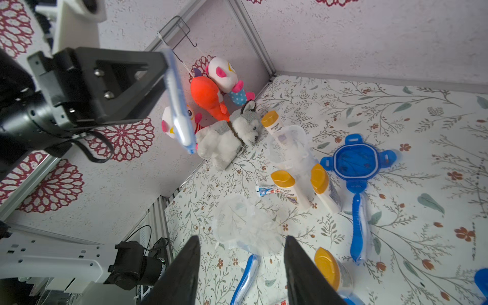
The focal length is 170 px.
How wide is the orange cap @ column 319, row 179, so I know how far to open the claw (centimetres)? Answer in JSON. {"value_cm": 2.7}
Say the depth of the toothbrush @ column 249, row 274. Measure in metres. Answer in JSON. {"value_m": 0.350}
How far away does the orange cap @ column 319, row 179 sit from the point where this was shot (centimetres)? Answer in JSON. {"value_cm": 26.1}
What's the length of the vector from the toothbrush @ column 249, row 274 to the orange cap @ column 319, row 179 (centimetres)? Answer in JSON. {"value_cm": 24.0}
